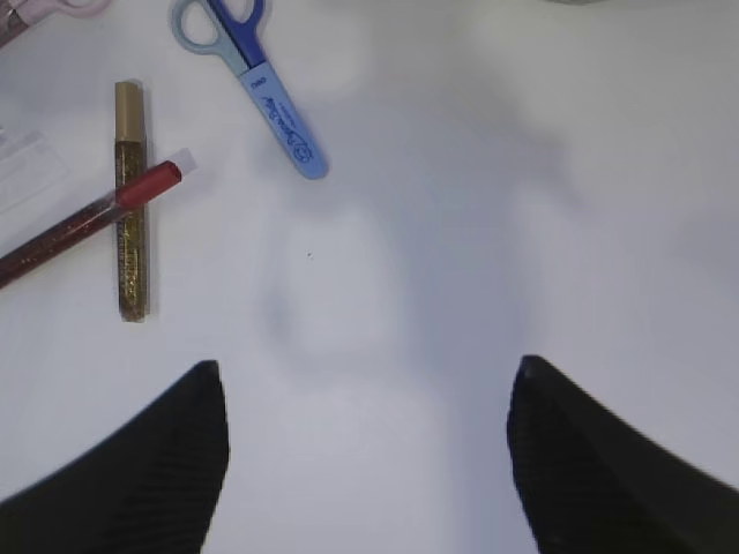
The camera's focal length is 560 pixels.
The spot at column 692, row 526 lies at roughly six centimetres from the camera.
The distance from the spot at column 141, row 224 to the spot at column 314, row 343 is twelve centimetres.
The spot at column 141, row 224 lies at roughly thirty-one centimetres from the camera.
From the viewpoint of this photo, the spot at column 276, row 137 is thirty-two centimetres away.
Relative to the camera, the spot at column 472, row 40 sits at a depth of thirty-two centimetres.
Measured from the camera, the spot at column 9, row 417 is thirty-two centimetres away.
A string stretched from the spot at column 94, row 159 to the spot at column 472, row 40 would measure twenty-two centimetres.
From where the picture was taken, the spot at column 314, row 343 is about thirty-two centimetres away.
